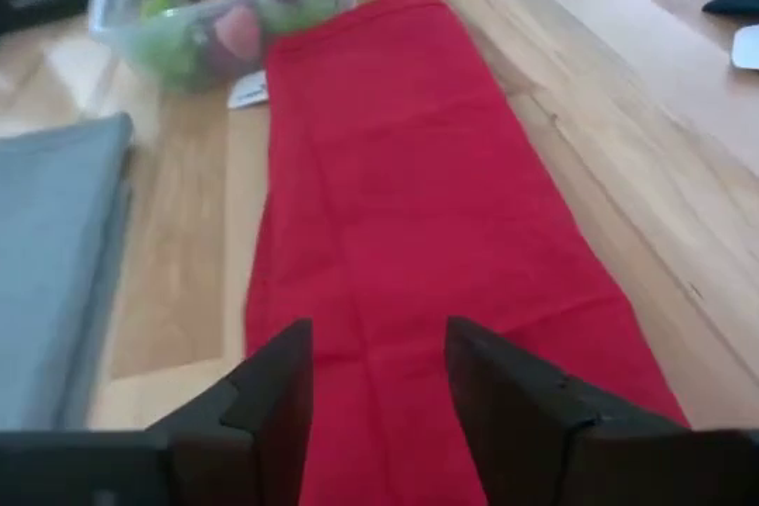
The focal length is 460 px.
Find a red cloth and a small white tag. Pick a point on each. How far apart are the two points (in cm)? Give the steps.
Red cloth: pixel (418, 229), depth ≈ 18.1 cm
Small white tag: pixel (249, 89), depth ≈ 28.5 cm
Difference in the image plane ≈ 12.8 cm
Depth difference = 28.5 - 18.1 = 10.4 cm
Straight-line distance = √(difference in the image plane² + depth difference²) = √(12.8² + 10.4²) = 16.5 cm
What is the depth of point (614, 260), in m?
0.17
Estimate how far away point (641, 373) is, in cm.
13.4
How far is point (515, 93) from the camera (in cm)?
23.8
